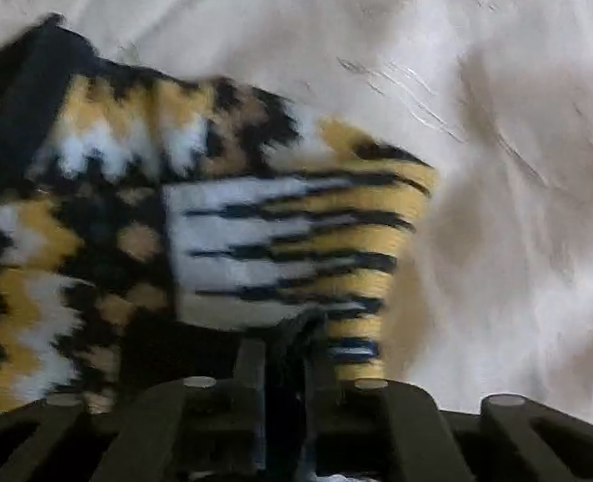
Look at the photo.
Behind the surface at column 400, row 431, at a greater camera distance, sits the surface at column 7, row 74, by 14.8 centimeters.
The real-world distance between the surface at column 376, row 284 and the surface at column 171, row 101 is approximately 9.7 centimeters.
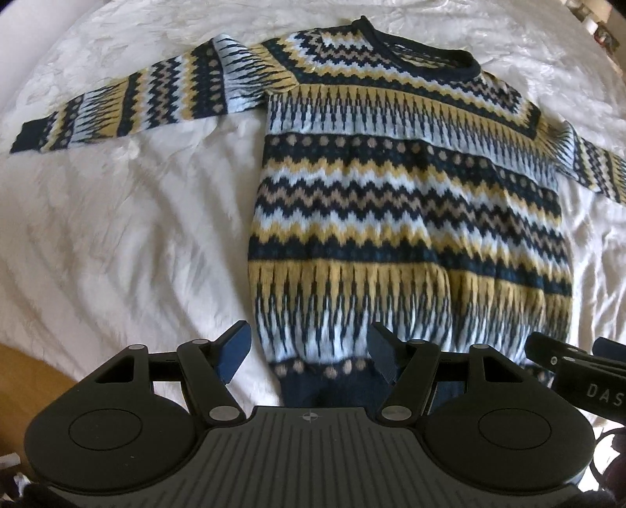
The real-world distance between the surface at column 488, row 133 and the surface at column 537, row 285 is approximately 19.6 centimeters.
